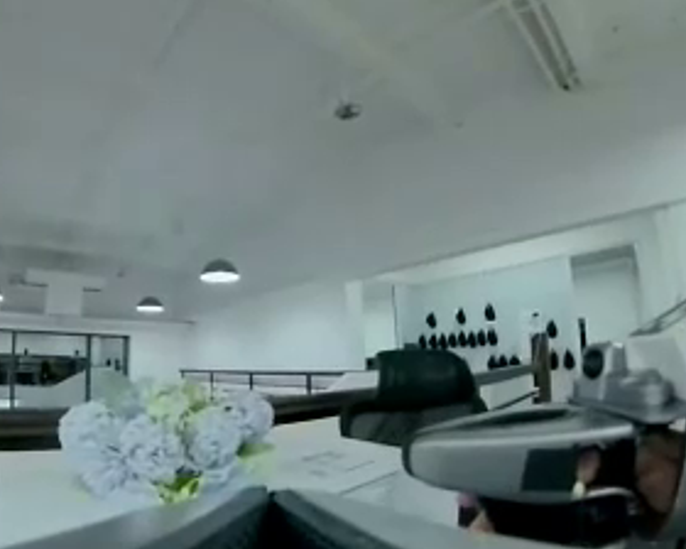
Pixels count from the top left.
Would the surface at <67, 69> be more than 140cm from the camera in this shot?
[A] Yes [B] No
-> A
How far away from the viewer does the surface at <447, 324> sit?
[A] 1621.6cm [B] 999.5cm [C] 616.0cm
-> C
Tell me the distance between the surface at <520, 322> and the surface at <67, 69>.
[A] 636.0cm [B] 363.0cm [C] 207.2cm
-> A
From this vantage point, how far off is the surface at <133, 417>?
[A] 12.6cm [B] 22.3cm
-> B
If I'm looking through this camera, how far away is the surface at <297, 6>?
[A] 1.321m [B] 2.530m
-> B
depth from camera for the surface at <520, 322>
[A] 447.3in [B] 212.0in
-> B
